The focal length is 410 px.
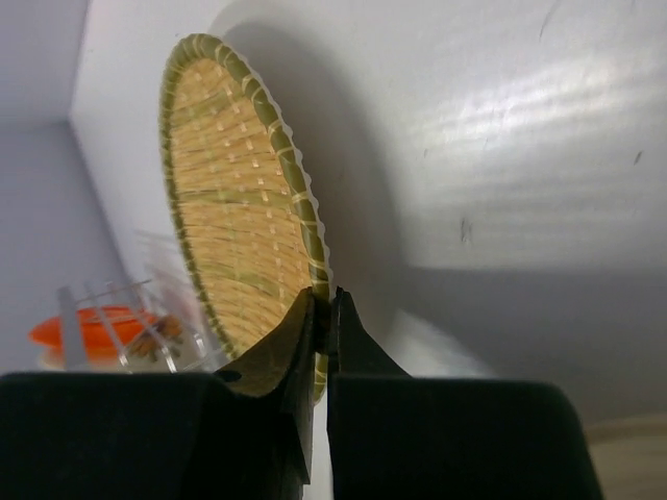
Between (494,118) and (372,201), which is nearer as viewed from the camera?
(494,118)

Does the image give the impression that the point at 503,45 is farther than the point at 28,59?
No

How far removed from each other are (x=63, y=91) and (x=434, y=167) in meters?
0.705

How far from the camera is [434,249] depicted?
0.118 meters

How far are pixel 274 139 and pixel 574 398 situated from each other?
0.110 meters

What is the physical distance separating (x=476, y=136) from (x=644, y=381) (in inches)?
2.41

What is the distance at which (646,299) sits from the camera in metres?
0.077

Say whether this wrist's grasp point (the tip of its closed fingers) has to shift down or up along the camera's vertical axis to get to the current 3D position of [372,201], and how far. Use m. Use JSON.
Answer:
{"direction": "up", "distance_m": 0.034}

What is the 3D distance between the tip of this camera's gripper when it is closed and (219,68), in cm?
10.4

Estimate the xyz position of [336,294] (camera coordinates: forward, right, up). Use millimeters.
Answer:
(137, -2, -15)

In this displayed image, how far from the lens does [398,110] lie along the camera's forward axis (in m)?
0.111

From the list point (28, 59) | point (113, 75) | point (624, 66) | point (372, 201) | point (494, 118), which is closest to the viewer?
point (624, 66)

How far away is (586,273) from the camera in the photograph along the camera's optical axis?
8.4 centimetres

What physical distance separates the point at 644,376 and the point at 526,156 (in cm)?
5.0

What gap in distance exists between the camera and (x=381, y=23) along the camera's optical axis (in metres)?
0.105

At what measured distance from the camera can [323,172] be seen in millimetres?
149

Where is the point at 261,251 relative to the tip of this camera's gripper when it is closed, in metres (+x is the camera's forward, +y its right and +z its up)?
(0.044, -0.033, 0.017)

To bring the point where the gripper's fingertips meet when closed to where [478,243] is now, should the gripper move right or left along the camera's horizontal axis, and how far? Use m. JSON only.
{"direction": "right", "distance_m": 0.040}

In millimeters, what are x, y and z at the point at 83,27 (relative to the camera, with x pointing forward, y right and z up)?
(411, -261, 224)

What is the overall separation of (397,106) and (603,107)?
52mm

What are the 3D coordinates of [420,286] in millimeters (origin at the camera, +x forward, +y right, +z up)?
(128, 25, -12)

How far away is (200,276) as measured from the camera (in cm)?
26.8

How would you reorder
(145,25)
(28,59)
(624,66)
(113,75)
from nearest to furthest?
(624,66)
(145,25)
(113,75)
(28,59)

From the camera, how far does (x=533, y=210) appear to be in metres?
0.089

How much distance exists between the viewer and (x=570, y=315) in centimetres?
9.0

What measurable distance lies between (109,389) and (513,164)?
0.278 feet

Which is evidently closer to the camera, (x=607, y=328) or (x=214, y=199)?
(x=607, y=328)
